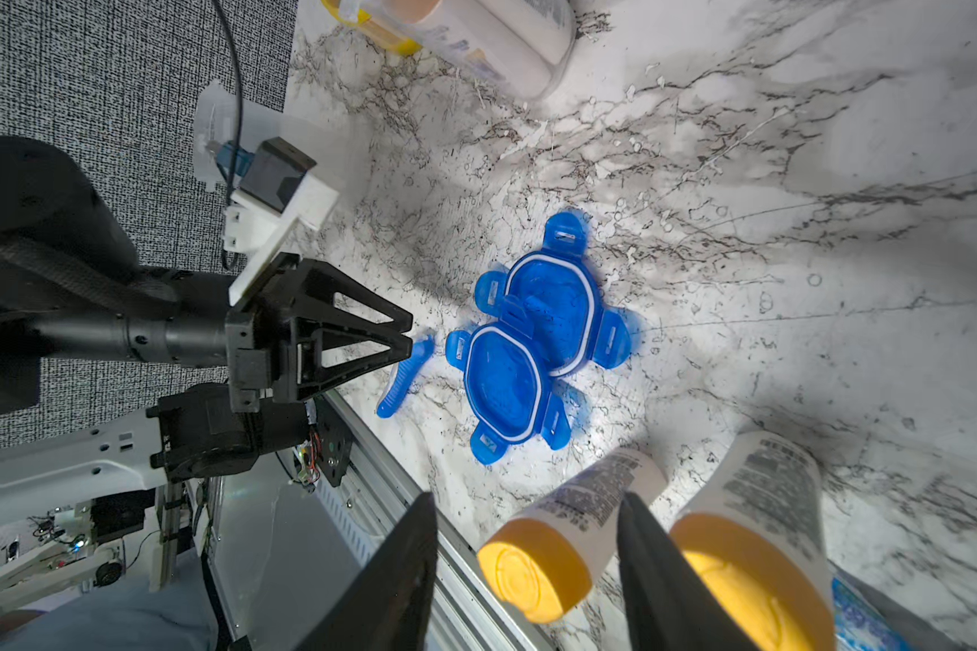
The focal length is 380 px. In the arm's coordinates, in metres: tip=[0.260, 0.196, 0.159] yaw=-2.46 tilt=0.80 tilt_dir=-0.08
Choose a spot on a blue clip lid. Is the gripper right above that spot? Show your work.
Blue clip lid: pixel (517, 407)
Going straight down, the gripper lands at: (691, 411)
Gap right in the picture ~ -0.125 m
Gap up in the picture ~ -0.013 m
Picture right, in the arm's axes = (cos(yaw), sin(yaw)) = (cos(-2.46), sin(-2.46)) = (-0.777, -0.630)
Picture up, in the arm's axes = (-sin(yaw), cos(yaw)) = (0.630, -0.777)
Move = gap right * picture right + gap up * picture up = -0.125 * (-0.777, -0.630) + (-0.013) * (0.630, -0.777) = (0.089, 0.089) m
New position = tip + move = (0.260, 0.196) + (0.089, 0.089) = (0.349, 0.285) m
Distance to move = sqrt(0.089**2 + 0.089**2) = 0.126 m
Lined up (within 0.02 m)? 0.126 >= 0.02, so no
